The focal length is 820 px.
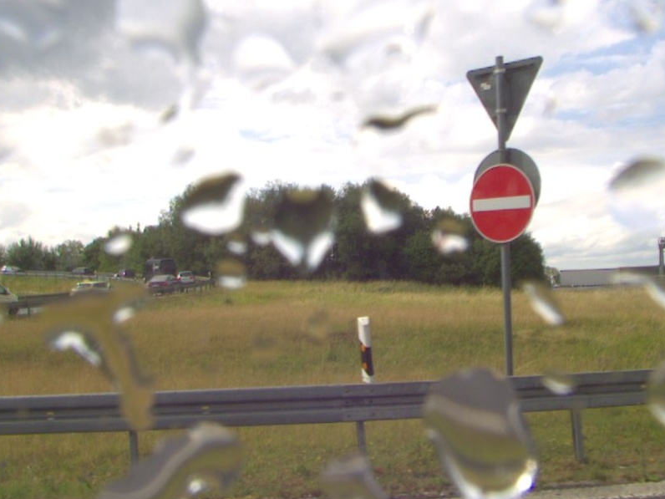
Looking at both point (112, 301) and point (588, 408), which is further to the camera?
point (112, 301)

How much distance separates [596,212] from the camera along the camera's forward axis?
7845mm

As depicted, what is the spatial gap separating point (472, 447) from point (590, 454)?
4.28ft

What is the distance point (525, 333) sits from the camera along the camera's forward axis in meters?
29.3

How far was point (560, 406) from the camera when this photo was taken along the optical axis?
23.7 feet

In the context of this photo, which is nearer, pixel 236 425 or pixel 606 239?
pixel 236 425

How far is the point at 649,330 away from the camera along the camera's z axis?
3082 cm

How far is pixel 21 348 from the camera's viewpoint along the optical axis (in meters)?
28.1

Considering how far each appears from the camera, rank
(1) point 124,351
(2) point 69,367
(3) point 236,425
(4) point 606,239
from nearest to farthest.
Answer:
(3) point 236,425, (4) point 606,239, (2) point 69,367, (1) point 124,351

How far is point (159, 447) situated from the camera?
9.43m

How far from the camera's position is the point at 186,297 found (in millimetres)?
59132

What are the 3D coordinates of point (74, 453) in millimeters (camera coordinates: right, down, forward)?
(-2928, 2218, 9115)

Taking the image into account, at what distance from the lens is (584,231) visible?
786 centimetres

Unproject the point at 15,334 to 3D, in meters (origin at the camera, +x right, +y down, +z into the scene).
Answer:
(-11.42, 2.94, 29.13)

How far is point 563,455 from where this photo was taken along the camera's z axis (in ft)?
25.6

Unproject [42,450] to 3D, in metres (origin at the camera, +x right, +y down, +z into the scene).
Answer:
(-3.37, 2.23, 9.31)

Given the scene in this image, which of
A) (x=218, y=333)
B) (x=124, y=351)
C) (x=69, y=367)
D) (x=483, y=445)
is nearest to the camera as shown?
(x=483, y=445)

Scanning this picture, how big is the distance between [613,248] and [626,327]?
2534cm

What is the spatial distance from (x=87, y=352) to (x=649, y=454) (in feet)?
75.1

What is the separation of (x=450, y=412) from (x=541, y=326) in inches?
1021

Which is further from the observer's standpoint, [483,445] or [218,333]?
[218,333]

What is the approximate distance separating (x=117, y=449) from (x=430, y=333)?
74.7 ft

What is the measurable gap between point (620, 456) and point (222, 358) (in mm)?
20293
